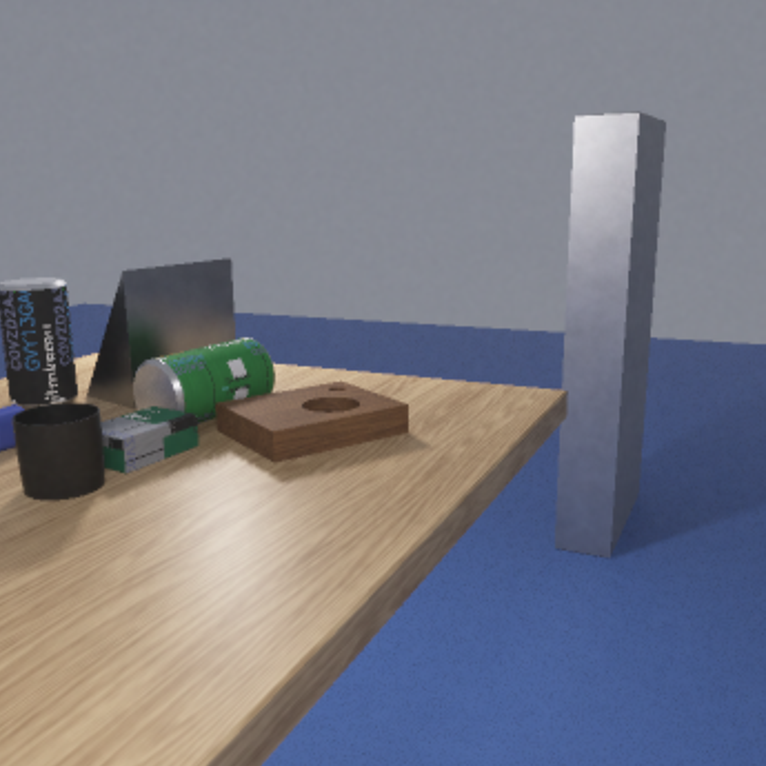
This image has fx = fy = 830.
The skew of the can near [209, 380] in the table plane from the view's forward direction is 35°.
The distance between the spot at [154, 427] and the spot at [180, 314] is 8.4 inches.
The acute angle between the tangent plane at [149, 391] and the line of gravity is 0°.
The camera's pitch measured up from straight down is 76°.
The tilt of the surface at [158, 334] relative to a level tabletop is 90°.
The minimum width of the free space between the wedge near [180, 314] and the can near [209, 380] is 1.8 inches.
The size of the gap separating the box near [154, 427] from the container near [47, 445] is 0.4 inches.
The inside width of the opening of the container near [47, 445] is 2.3 inches.
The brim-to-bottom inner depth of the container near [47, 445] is 1.9 inches.
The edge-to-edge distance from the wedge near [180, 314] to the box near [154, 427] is 4.0 inches.
